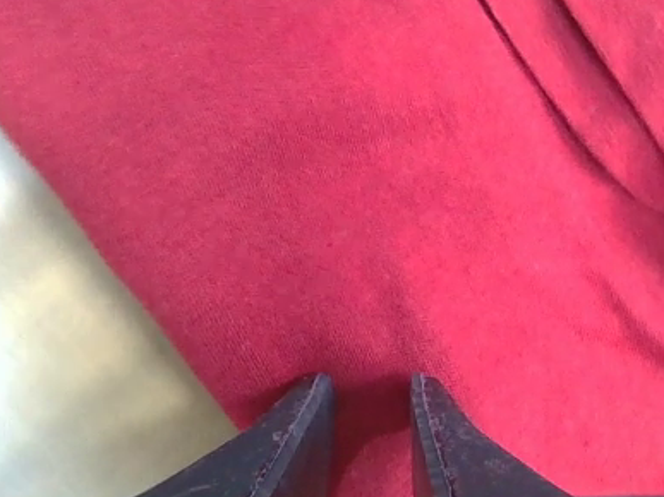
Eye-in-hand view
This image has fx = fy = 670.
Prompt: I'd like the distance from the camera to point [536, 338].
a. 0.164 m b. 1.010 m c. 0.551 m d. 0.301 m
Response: a.

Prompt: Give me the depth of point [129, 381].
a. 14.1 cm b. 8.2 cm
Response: a.

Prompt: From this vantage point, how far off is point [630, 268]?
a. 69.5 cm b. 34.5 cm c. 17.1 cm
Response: c.

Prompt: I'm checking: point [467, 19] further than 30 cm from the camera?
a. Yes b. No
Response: b.

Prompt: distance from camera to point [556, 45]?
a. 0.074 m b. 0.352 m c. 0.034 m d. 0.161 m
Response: d.

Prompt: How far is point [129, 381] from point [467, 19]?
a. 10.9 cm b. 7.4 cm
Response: a.

